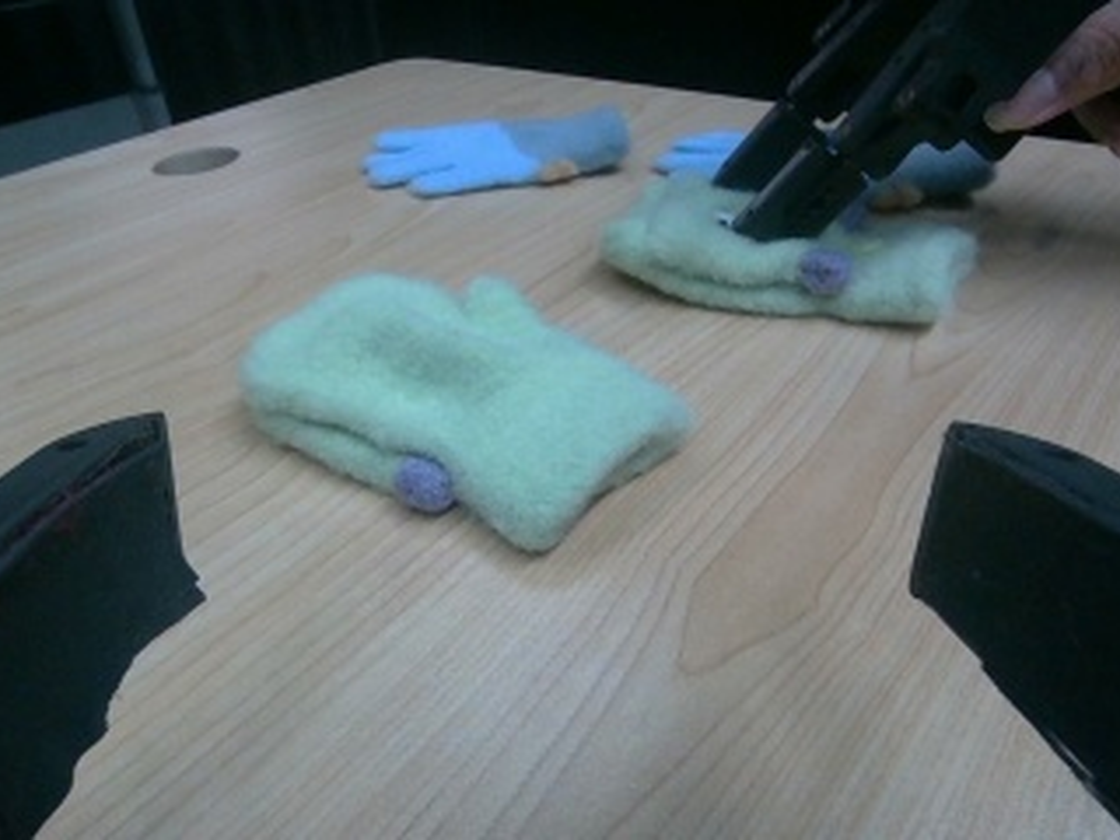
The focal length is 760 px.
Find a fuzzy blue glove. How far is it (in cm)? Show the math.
Location: (495, 152)
Edges: (365, 168), (629, 140)
Size in pixels = sqrt((629 - 365)**2 + (168 - 140)**2) = 265 px
True size ~ 13.3 cm
Distance = focal length * true size / size in pixels = 760 * 13.3 / 265 = 38.1 cm
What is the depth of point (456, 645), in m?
0.157
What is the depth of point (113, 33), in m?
1.505
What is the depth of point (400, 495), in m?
0.188
